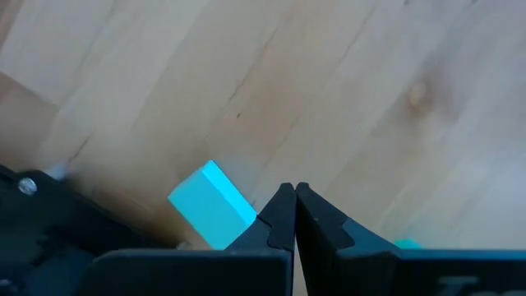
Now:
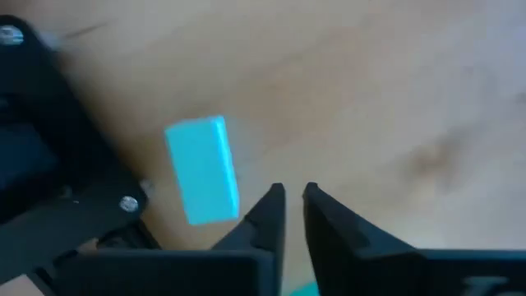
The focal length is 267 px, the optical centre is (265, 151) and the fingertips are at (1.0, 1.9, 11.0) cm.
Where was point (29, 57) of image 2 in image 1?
[47, 195]
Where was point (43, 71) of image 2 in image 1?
[61, 199]
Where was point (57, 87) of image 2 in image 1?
[76, 205]
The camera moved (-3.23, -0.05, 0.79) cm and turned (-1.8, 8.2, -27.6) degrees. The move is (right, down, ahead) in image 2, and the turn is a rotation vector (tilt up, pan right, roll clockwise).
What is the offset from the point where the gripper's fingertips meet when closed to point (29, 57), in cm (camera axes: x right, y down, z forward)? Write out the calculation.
In image 1: (47, 195)
Lens distortion: small
With the camera's turn undone = (47, 195) rotated by (1.8, -8.2, 27.6) degrees = (-18, 61)
Parallax in x = -18 - 29 = -47 px
Pixels from centre = -18 - 265 = -283 px
Depth = (focal length · move right - pixels from centre · move ahead) / parallax = (267 · (-3.23) - (-283) · 0.79) / (-47) = (-862.41 - (-223.57)) / (-47) = -638.84 / (-47) = 13.6 cm
Right of the camera ≈ -12.2 cm
Down from the camera ≈ -4.9 cm
Offset = (right, down, depth) - fingertips = (-12.2, -4.9, 13.6) - (1.0, 1.9, 11.0) = (-13.2, -6.8, 2.6) cm
Would closing now pinch that exact spot? no
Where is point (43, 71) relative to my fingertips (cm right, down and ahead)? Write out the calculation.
In image 1: (61, 199)
Lens distortion: small
With the camera's turn undone = (61, 199) rotated by (1.8, -8.2, 27.6) degrees = (-3, 73)
Parallax in x = -3 - 43 = -46 px
Pixels from centre = -3 - 265 = -268 px
Depth = (focal length · move right - pixels from centre · move ahead) / parallax = (267 · (-3.23) - (-268) · 0.79) / (-46) = (-862.41 - (-211.72)) / (-46) = -650.69 / (-46) = 14.1 cm
Right of the camera ≈ -11.9 cm
Down from the camera ≈ -4.3 cm
Offset = (right, down, depth) - fingertips = (-11.9, -4.3, 14.1) - (1.0, 1.9, 11.0) = (-12.9, -6.2, 3.1) cm
Would closing now pinch that exact spot? no
